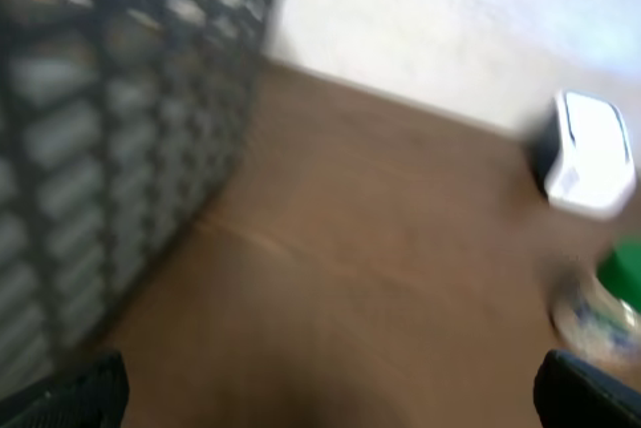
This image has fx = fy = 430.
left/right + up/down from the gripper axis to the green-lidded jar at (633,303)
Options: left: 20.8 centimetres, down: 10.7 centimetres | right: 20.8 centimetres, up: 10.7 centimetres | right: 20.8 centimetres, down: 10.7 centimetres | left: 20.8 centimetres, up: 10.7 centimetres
right: 20.8 centimetres, down: 10.7 centimetres

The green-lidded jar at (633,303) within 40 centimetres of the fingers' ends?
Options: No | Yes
Yes

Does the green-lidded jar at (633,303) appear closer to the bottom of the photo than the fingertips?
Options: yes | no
no

